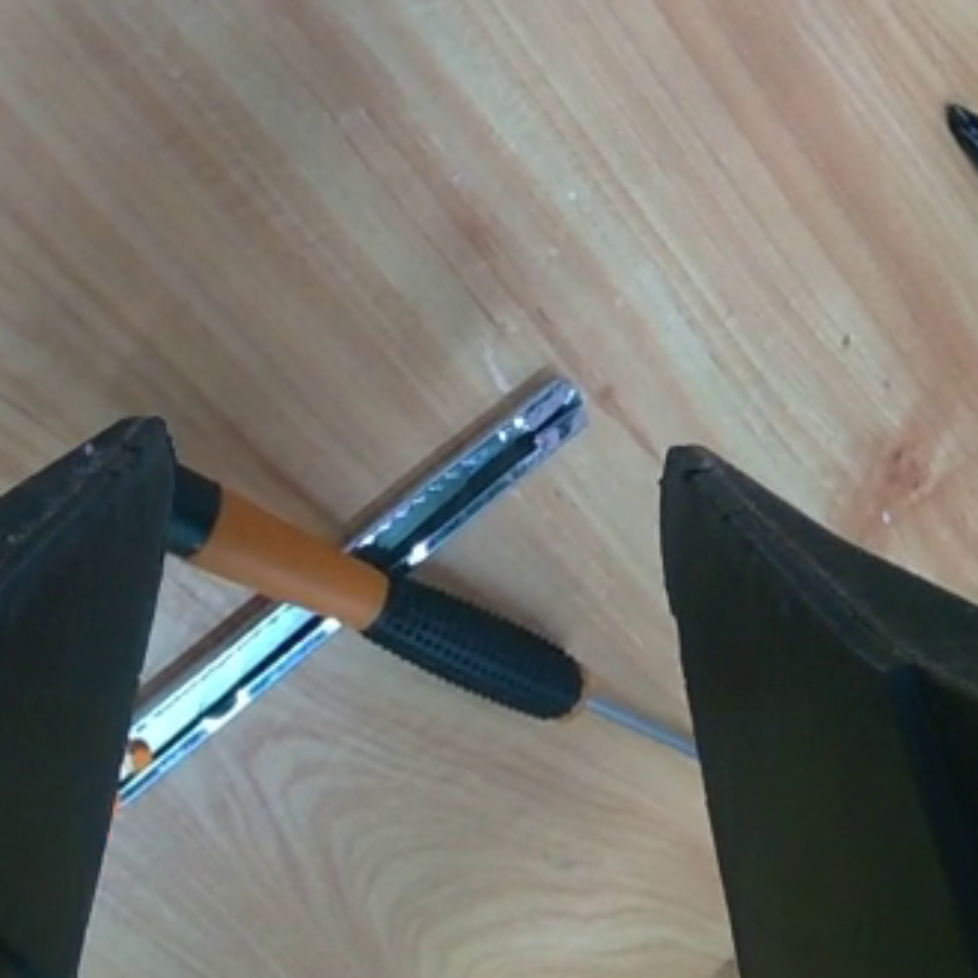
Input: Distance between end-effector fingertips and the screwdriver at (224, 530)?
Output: ~0.031 metres
